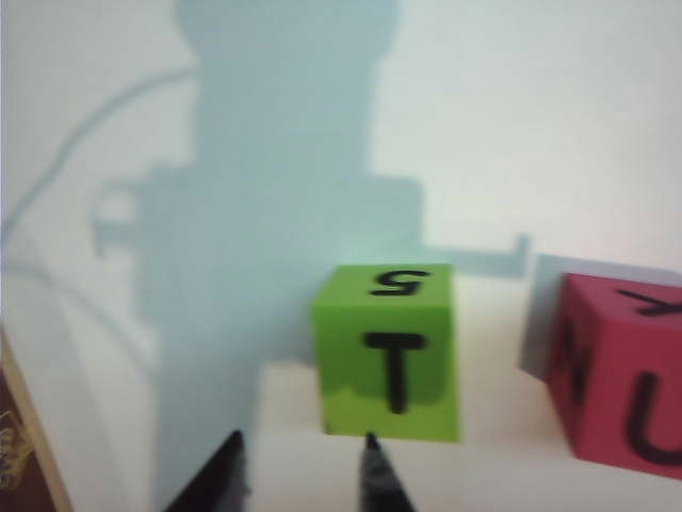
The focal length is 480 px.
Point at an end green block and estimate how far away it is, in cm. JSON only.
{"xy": [382, 317], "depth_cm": 16.3}
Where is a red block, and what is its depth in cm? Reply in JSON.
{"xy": [614, 370], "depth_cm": 15.1}
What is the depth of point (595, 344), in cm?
15.4
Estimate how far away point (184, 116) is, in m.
0.21
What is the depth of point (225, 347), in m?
0.24
